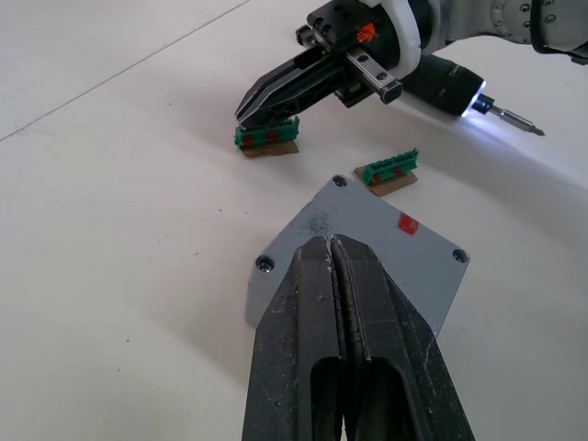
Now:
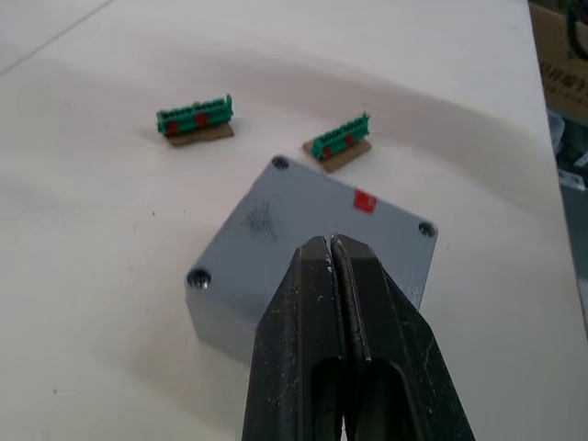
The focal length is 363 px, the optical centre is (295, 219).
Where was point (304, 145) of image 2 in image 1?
[356, 170]
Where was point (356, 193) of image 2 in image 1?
[402, 216]
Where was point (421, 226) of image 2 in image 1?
[455, 252]
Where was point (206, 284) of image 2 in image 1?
[268, 270]
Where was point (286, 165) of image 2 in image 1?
[344, 184]
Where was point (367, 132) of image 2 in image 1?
[414, 166]
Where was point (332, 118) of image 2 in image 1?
[385, 149]
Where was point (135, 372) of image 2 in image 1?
[194, 337]
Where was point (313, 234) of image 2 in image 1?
hidden
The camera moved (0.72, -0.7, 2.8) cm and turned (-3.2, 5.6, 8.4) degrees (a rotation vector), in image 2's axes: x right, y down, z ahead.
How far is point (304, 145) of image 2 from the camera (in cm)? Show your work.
Same point in image 1: (356, 170)
Lens distortion: small
Without the rotation = (356, 170) rotated by (3.2, -5.6, -8.4) degrees = (311, 144)
Parallax in x = 311 - 304 = 7 px, too small to triangulate
Depth ~ 23.7 cm
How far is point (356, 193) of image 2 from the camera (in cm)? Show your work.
Same point in image 1: (402, 216)
Lens distortion: small
Without the rotation = (402, 216) rotated by (3.2, -5.6, -8.4) degrees = (362, 183)
Parallax in y = 183 - 193 = -10 px
Pixels from centre = 183 - 219 = -36 px
Depth = (focal length * move down - pixels from centre * move ahead) / parallax = (363 * (-0.7) - (-36) * 2.8) / (-10) = (-254.1 - (-100.8)) / (-10) = -153.3 / (-10) = 15.3 cm
